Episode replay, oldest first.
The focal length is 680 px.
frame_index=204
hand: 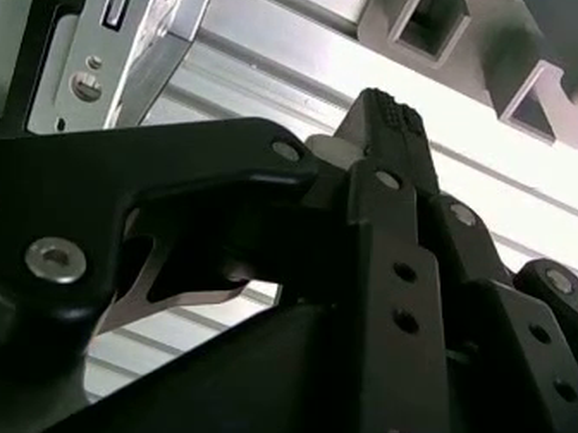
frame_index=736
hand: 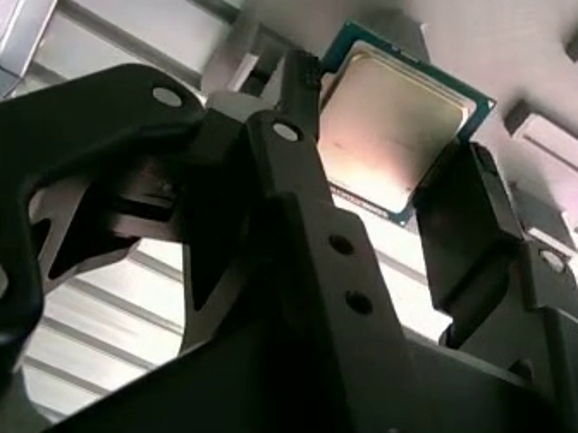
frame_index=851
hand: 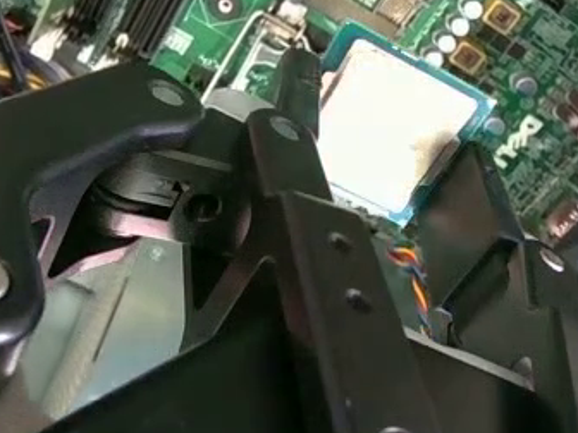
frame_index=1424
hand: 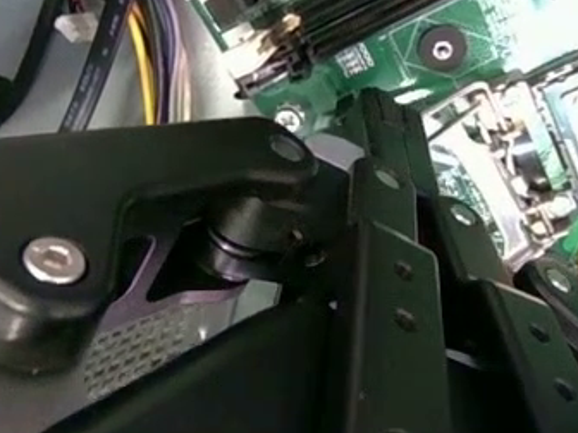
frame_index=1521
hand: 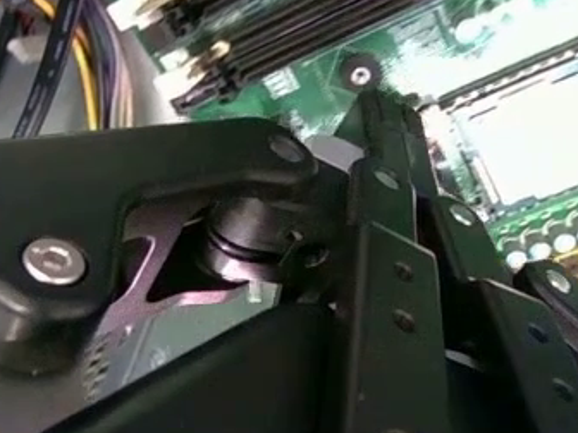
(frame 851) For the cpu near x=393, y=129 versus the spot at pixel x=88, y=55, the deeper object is the spot at pixel x=88, y=55.
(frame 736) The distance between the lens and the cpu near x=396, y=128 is 0.151 meters.
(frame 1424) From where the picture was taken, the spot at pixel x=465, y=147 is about 0.175 meters away.
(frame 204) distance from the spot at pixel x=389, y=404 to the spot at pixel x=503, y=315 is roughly 0.031 meters
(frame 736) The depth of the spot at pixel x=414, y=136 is 0.152 meters.
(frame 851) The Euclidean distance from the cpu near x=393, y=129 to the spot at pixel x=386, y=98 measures 0.007 meters.
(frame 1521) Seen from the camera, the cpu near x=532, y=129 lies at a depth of 0.185 meters.
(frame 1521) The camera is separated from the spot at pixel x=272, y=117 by 0.197 meters.
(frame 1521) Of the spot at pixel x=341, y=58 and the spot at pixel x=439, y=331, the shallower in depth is the spot at pixel x=439, y=331.
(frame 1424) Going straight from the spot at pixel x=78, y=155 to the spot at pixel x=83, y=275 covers 0.022 meters.
